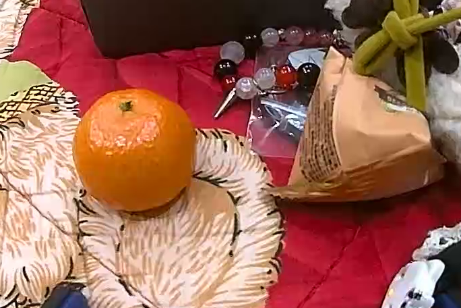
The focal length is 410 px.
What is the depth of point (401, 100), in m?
0.112
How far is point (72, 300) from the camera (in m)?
0.099
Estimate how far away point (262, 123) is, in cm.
14.7
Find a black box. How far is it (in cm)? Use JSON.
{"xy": [216, 4], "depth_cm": 16.0}
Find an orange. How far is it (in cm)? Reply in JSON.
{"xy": [133, 141], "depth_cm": 11.3}
